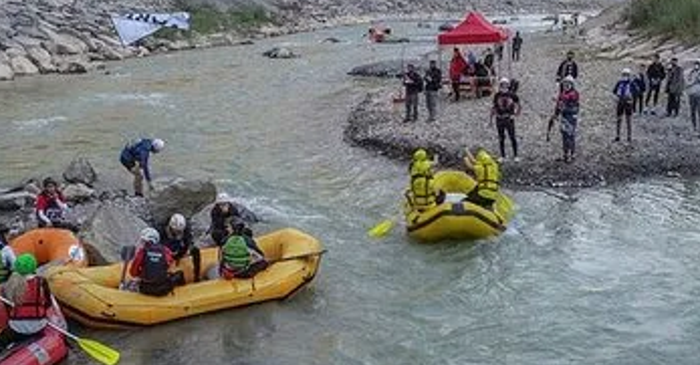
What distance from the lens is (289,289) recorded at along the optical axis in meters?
11.2

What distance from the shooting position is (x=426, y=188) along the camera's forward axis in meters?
13.1

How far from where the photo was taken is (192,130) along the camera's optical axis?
22.0m

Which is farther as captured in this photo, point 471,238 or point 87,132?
point 87,132

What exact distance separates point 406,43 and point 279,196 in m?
27.4

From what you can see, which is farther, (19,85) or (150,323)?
(19,85)

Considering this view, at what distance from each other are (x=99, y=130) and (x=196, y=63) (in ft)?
45.1

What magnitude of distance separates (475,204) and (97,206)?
5.65 metres

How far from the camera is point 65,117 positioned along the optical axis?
2339cm

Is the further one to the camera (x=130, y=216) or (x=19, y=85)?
(x=19, y=85)

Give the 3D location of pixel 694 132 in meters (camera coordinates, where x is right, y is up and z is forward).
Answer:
(6.61, 0.97, 17.44)

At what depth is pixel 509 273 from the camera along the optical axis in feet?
39.2

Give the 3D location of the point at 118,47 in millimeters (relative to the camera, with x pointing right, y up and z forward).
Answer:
(-9442, 5510, 37479)

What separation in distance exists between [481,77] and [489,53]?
42.2 inches

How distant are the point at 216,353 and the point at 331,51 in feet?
100

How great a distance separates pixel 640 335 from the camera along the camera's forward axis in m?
9.97

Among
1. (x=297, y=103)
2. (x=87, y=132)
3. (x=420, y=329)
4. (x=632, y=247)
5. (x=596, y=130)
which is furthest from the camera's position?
(x=297, y=103)

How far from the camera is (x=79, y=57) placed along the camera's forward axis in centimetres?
3410

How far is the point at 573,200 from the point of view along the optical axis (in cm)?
1469

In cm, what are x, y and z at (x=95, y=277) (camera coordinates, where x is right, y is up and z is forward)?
(-306, -114, 1113)

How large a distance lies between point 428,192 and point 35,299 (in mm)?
5714

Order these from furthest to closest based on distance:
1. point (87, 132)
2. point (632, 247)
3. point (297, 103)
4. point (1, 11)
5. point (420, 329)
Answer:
point (1, 11) → point (297, 103) → point (87, 132) → point (632, 247) → point (420, 329)

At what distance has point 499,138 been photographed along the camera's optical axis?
16.9 metres
